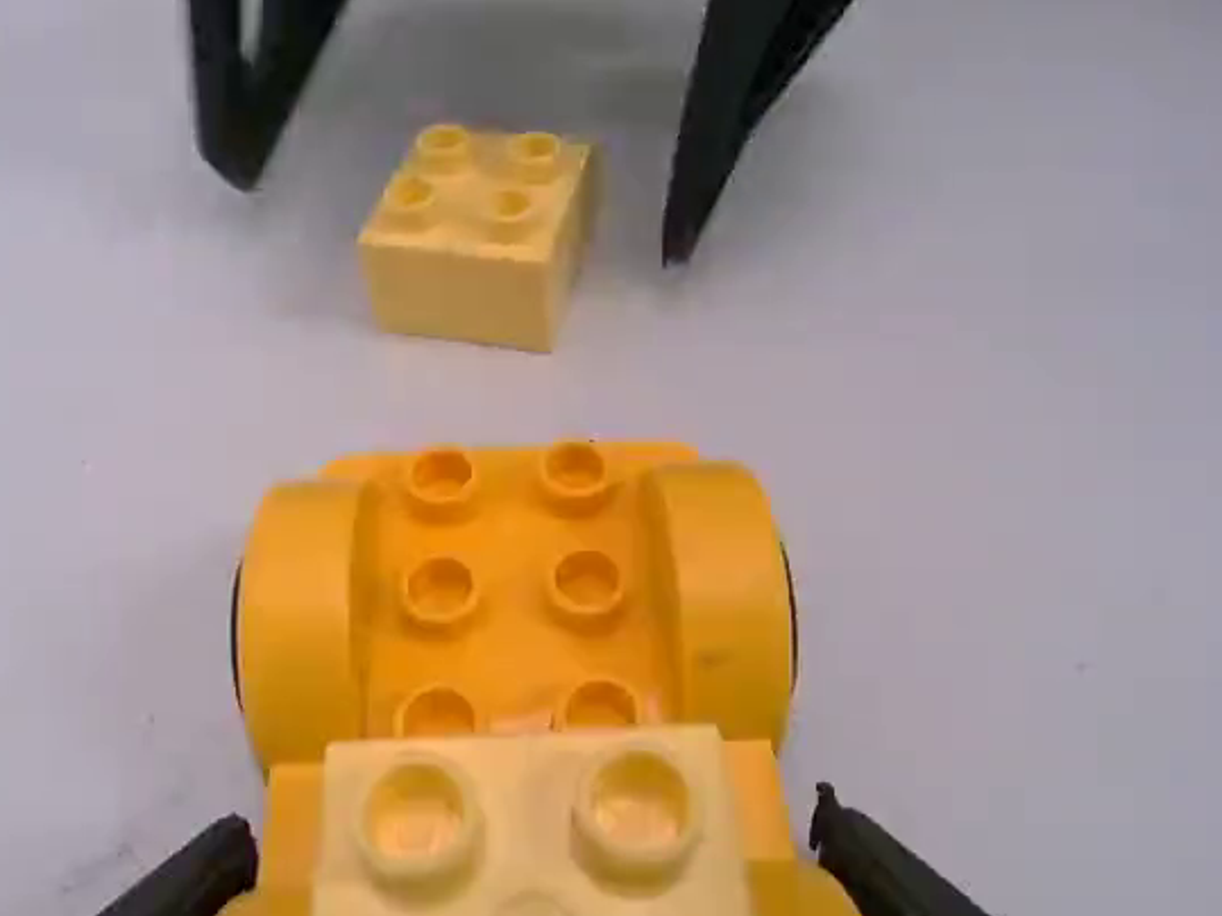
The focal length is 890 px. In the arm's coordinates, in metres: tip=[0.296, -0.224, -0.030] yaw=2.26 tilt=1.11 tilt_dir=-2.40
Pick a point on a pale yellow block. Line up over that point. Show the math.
Pale yellow block: pixel (538, 898)
Going straight down, the gripper lands at: (540, 862)
Gap right in the picture ≈ 0.003 m
Gap up in the picture ≈ -0.012 m
Picture right, in the arm's axes = (cos(yaw), sin(yaw)) = (cos(2.26), sin(2.26)) = (-0.636, 0.772)
Picture up, in the arm's axes = (-sin(yaw), cos(yaw)) = (-0.772, -0.636)
Move = gap right × picture right + gap up × picture up = 0.003 × (-0.636, 0.772) + (-0.012) × (-0.772, -0.636) = (0.007, 0.010) m
Target = tip + move = (0.296, -0.224) + (0.007, 0.010) = (0.303, -0.214) m
Length of the move = √(0.007² + 0.010²) = 0.012 m
Lined up to begin with (within 0.02 m)? 0.012 < 0.02, so yes
